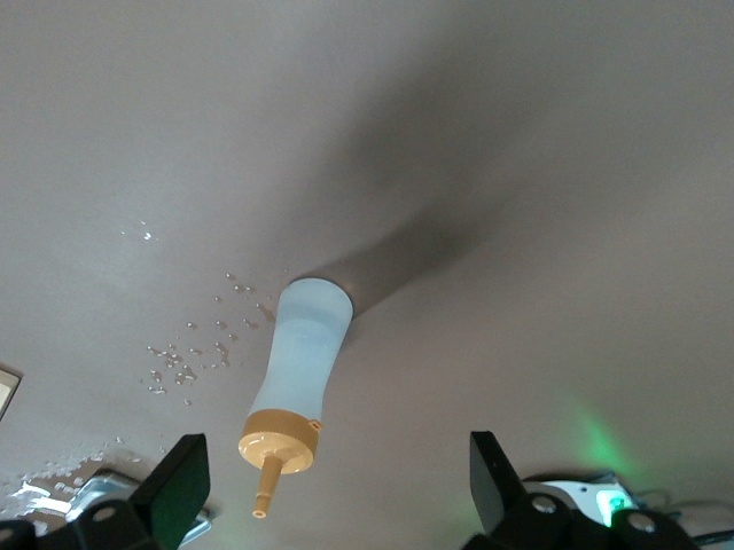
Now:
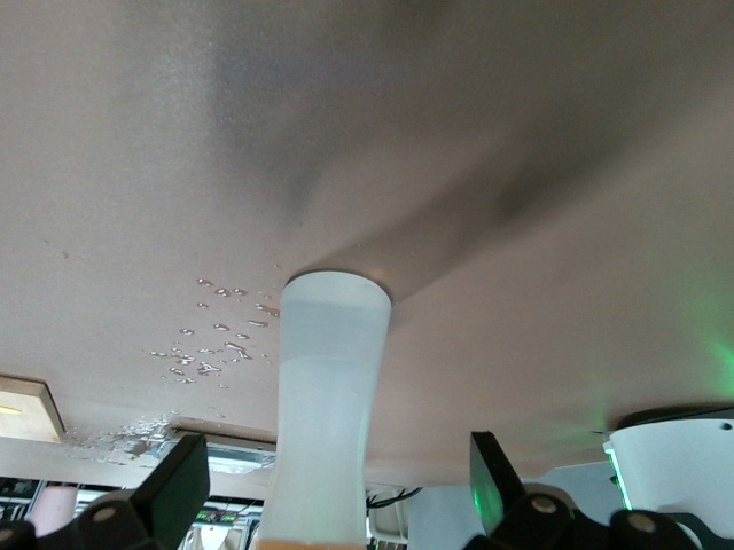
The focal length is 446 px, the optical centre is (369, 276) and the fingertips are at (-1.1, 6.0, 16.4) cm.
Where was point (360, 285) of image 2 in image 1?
[337, 294]
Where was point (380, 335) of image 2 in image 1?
[339, 342]
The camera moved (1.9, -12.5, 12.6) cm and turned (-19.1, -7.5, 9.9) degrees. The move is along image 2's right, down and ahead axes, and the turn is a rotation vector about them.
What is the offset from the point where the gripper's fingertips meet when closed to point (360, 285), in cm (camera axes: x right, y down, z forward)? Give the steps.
In image 1: (337, 294)
Lens distortion: small
With the camera's turn undone = (337, 294) rotated by (19.1, 7.5, -9.9) degrees = (386, 142)
Parallax in y = 142 − 285 = -143 px
Pixels from centre = 142 − 276 = -134 px
Depth = (focal length × move down − pixels from centre × move ahead) / parallax = (446 × (-12.5) − (-134) × 12.6) / (-143) = (-5575 − (-1688.4)) / (-143) = -3886.6 / (-143) = 27.2 cm
Right of the camera = (x − centre x) × depth / focal length = (360 − 369) × 27.2 / 446 = -0.5 cm
Down from the camera = (y − centre y) × depth / focal length = (285 − 276) × 27.2 / 446 = 0.5 cm
Offset = (right, down, depth) − fingertips = (-0.5, 0.5, 27.2) − (-1.1, 6.0, 16.4) = (0.6, -5.5, 10.8) cm
If I closed now, would that point be between the fingertips? no
